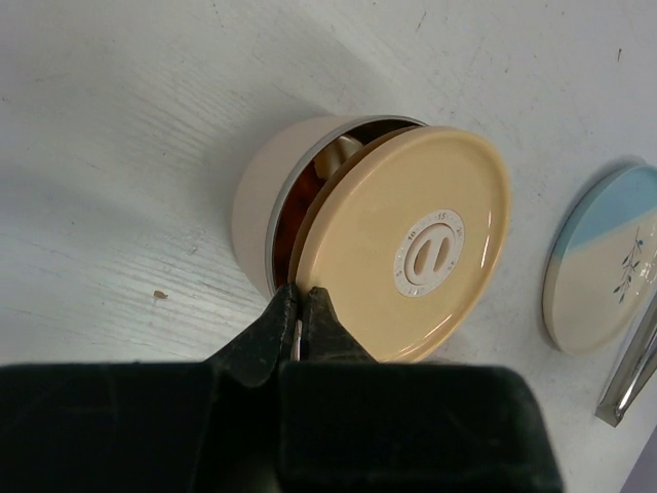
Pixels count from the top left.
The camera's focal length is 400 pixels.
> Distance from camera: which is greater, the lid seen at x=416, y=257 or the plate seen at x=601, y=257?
The plate.
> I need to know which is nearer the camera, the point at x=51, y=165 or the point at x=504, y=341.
The point at x=51, y=165.
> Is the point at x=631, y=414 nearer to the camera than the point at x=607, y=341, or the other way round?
The point at x=607, y=341.
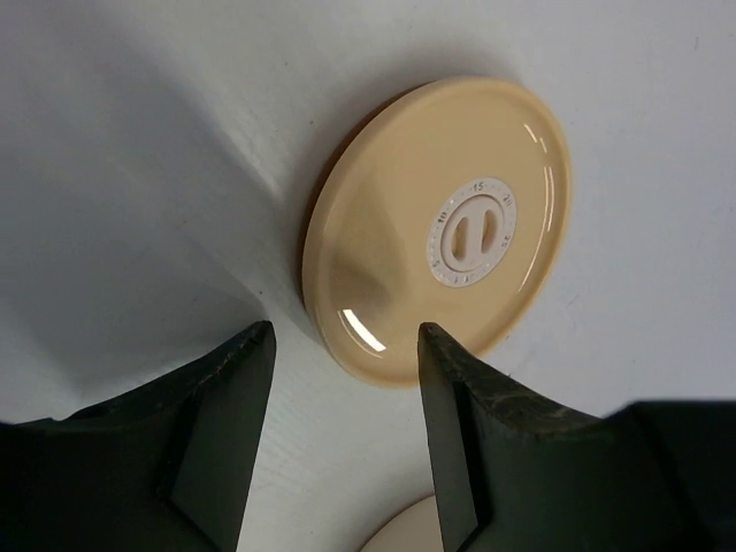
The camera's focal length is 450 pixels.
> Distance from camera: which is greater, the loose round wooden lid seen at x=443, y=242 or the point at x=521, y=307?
The point at x=521, y=307.
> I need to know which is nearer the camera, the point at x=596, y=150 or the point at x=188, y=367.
The point at x=188, y=367.
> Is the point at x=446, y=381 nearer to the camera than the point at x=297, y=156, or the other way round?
The point at x=446, y=381.
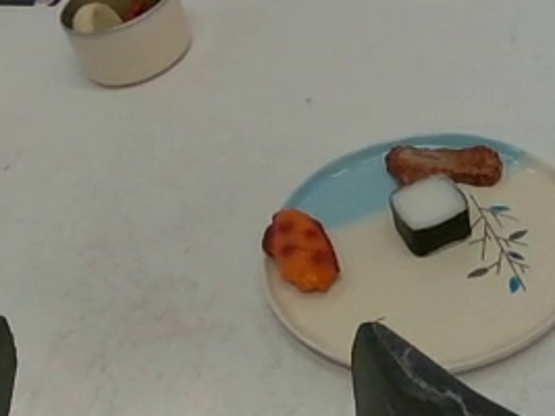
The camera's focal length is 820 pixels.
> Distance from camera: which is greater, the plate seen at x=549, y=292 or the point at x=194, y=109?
The point at x=194, y=109.
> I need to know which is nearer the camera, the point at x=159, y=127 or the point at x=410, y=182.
The point at x=410, y=182.
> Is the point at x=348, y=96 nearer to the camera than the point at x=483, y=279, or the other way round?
The point at x=483, y=279.
